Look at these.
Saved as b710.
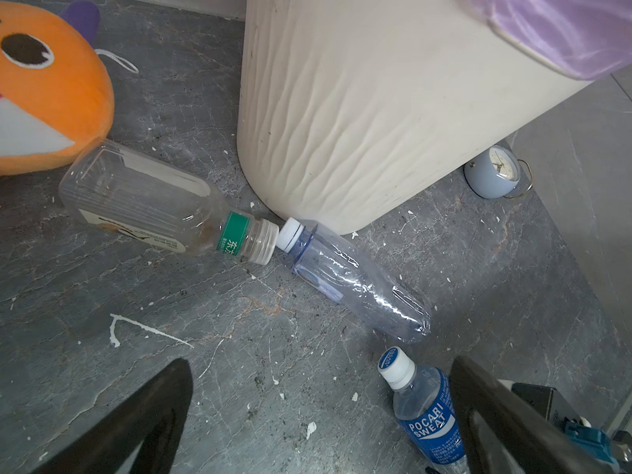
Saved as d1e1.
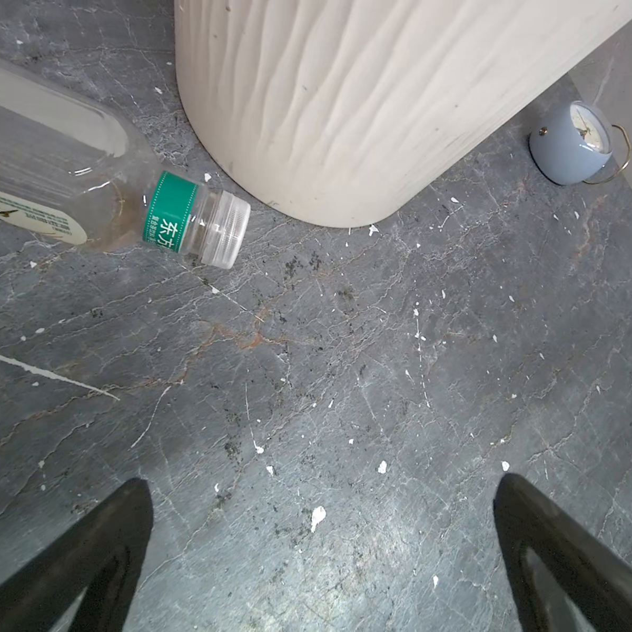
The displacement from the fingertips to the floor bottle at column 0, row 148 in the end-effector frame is 137 mm left, 74 mm up and 102 mm forward.
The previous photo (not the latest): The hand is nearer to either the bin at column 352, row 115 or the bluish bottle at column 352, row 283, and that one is the bin.
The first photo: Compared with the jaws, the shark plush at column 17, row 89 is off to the left.
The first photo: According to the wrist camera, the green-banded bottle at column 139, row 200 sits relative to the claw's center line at 11 mm up.
